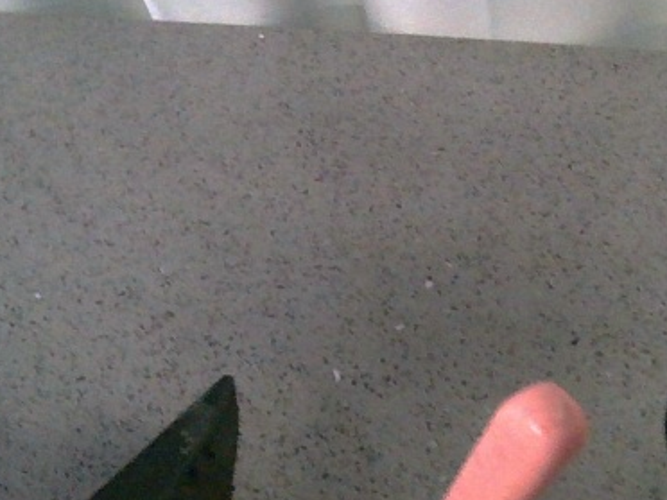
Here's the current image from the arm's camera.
Tell me which of the point at (597,146) and the point at (27,128) sits nearer to the lens.
Answer: the point at (597,146)
I'd like to know the distance between the point at (337,266) and the point at (27,128).
Answer: 22.1cm
Need depth of the point at (323,409) from the camera.
Answer: 29.1cm
In three-dimensional space, how far apart are the point at (597,146) and the point at (323,409)?
Answer: 17.7cm
i need the depth for the point at (596,215)
Answer: 31.1cm
The point at (337,266) — depth?
Answer: 32.7cm
